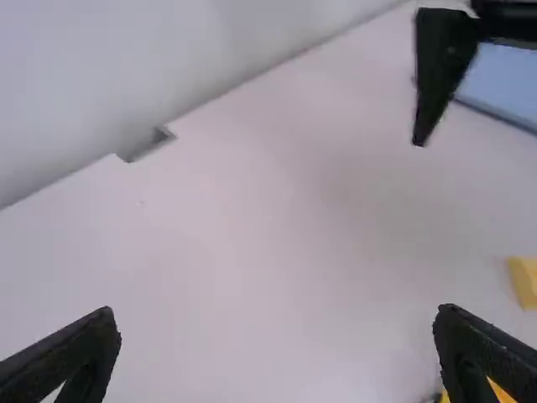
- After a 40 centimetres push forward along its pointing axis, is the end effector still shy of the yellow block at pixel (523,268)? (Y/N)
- N
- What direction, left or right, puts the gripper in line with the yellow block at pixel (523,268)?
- Aligning the TCP with the yellow block at pixel (523,268) requires a shift to the right.
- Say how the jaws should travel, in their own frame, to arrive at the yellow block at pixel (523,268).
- In gripper coordinates, the offset from the fingertips to the yellow block at pixel (523,268) is 20.7 centimetres right, 9.5 centimetres down and 15.1 centimetres forward.
